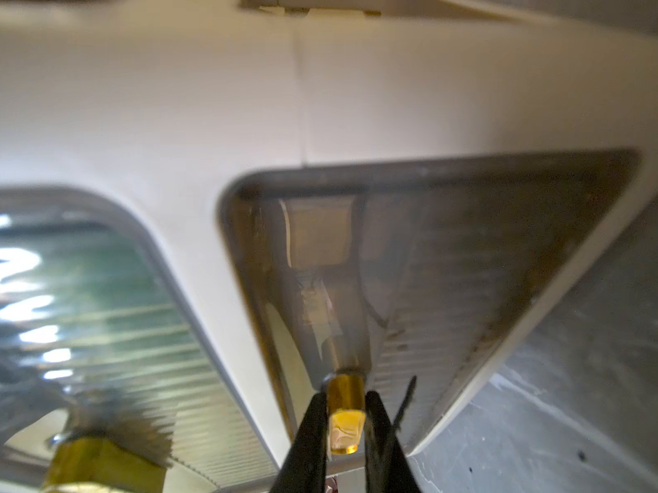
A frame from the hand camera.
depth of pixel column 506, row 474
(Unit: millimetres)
about 111 mm

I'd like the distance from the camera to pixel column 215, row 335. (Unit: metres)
about 0.07 m

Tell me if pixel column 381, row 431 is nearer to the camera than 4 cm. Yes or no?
no

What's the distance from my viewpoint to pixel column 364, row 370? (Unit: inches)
about 4 in

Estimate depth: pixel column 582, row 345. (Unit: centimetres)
about 7 cm

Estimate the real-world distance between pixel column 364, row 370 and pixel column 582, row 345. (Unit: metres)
about 0.06 m

